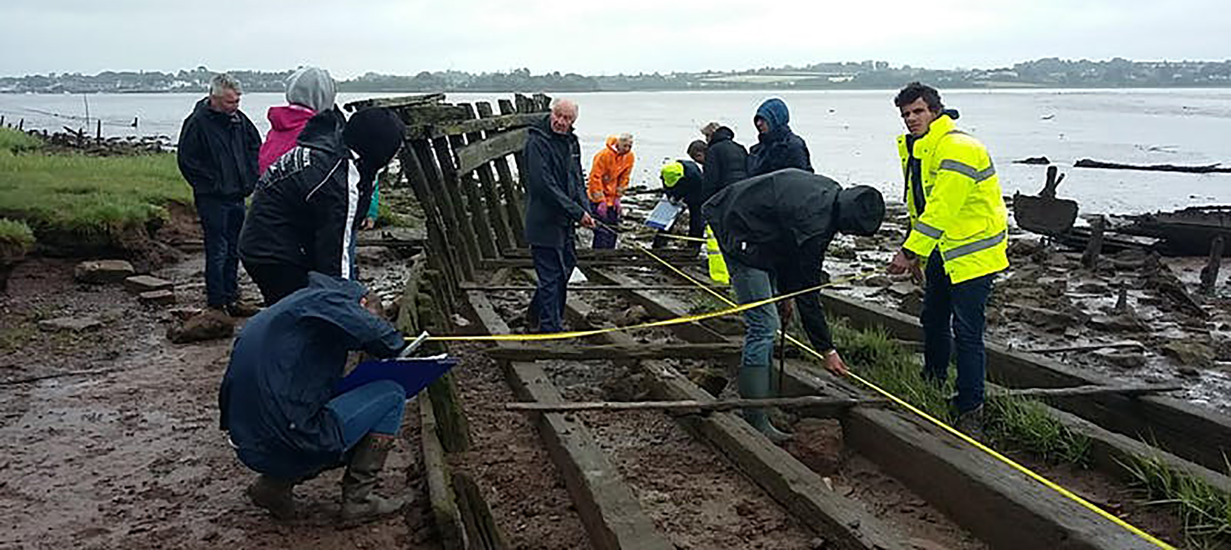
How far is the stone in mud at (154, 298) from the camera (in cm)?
935.9
